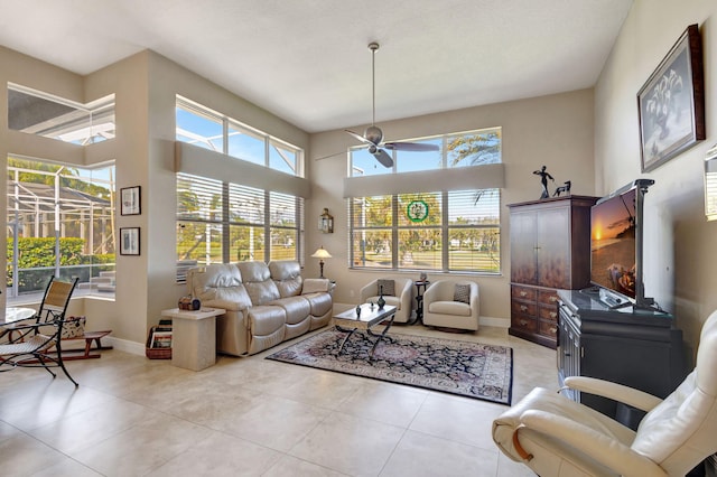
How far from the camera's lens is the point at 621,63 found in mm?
3689

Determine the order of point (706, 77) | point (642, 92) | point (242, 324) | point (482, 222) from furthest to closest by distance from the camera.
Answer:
point (482, 222) → point (242, 324) → point (642, 92) → point (706, 77)

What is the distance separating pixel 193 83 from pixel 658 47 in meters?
5.10

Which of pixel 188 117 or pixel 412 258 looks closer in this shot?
pixel 188 117

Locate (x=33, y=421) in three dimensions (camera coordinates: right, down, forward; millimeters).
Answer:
(-2446, 1377, 2555)

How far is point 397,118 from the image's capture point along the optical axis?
20.8ft

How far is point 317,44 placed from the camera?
391 cm

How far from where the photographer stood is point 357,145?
6.70 meters

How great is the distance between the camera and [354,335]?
5.06 meters

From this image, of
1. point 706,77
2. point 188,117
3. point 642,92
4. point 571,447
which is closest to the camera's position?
point 571,447

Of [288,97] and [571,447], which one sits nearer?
[571,447]

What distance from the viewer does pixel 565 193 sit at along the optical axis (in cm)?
514

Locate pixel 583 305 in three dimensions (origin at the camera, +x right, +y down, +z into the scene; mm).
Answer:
(1703, 505, 2576)

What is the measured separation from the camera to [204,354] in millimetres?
3697

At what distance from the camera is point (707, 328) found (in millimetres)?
1405

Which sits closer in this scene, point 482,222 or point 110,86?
point 110,86

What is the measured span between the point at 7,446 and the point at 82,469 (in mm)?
733

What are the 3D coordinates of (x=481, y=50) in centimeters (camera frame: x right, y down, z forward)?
(147, -224, 406)

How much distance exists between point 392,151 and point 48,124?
16.7 ft

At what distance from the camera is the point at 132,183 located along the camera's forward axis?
4.24m

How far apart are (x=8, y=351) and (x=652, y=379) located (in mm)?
4823

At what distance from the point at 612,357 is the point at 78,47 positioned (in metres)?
6.16

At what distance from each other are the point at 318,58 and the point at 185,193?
250cm
